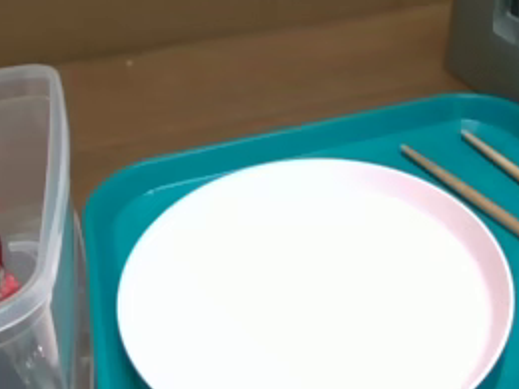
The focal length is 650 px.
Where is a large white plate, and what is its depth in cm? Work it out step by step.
Position in the image: (316, 288)
Opposite edges: (118, 308), (512, 308)
Size in the image = 512 - 118 = 394 px
Physical size ≈ 17.7 cm
Distance = focal length · physical size / size in the image = 650 · 17.7 / 394 = 29.2 cm
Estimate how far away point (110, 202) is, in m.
0.39
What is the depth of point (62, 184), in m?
0.25
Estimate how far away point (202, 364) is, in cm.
28.3
